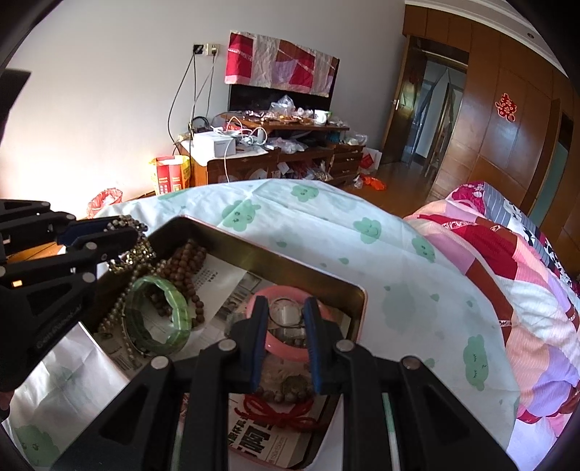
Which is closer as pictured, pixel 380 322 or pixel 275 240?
pixel 380 322

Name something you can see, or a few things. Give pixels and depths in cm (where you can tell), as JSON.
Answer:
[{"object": "red cord", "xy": [277, 416]}, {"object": "metal tin", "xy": [275, 261], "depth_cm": 19.9}, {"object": "cluttered wooden cabinet", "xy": [272, 156], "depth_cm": 120.8}, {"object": "pink bangle", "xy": [286, 349]}, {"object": "green bangle", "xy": [178, 308]}, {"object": "pink patchwork quilt", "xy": [508, 289]}]

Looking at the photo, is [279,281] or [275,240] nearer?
[279,281]

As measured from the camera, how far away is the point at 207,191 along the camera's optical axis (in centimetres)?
32.8

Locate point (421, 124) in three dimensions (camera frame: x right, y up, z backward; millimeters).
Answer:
(2698, 2384, -3230)

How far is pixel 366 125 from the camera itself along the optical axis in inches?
87.48

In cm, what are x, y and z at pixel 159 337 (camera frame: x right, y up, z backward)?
(-10.6, -7.7, -15.7)

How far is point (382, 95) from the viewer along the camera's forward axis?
2059mm

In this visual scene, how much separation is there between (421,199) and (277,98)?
6.566 ft

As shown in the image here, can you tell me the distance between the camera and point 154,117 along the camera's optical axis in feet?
3.295

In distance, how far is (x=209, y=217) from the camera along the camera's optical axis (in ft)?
0.935

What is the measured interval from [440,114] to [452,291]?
195.03 inches

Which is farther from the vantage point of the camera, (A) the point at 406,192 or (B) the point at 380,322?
(A) the point at 406,192

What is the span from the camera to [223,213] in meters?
0.294

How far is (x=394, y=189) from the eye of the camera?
225.5cm

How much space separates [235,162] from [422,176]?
346.4 centimetres

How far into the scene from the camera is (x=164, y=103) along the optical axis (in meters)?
0.984

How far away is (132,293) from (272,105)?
1.466m
